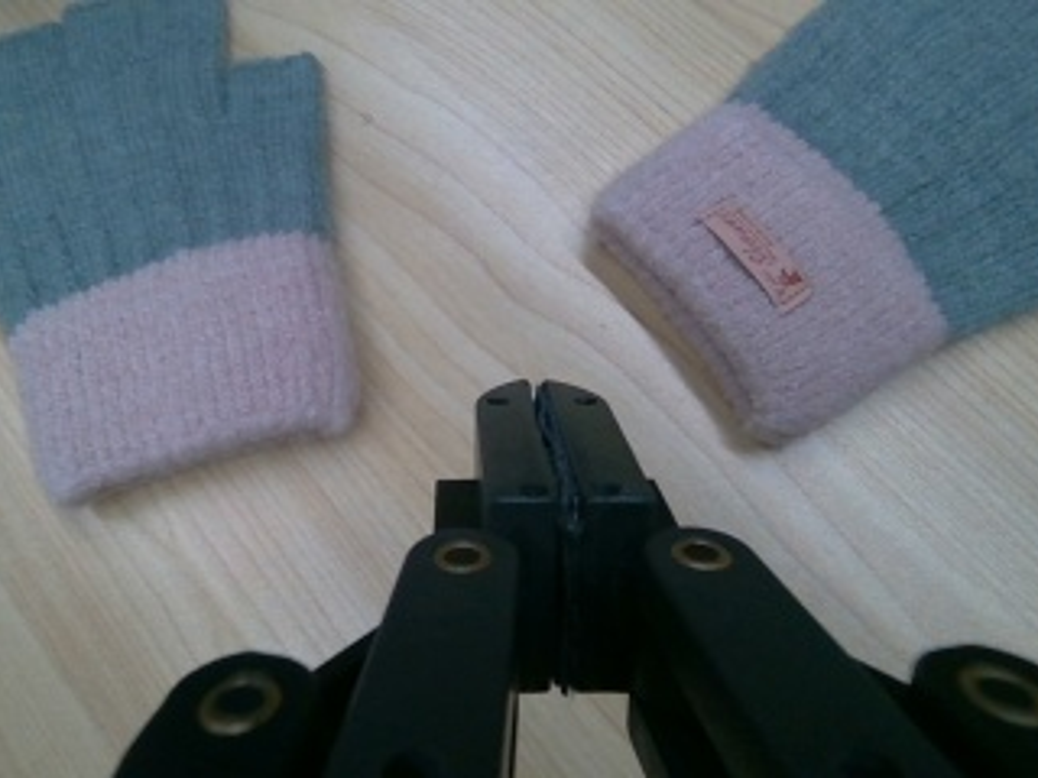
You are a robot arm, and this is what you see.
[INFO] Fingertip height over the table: 0.07 meters
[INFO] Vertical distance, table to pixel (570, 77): 0.00 meters
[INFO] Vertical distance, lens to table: 0.18 meters
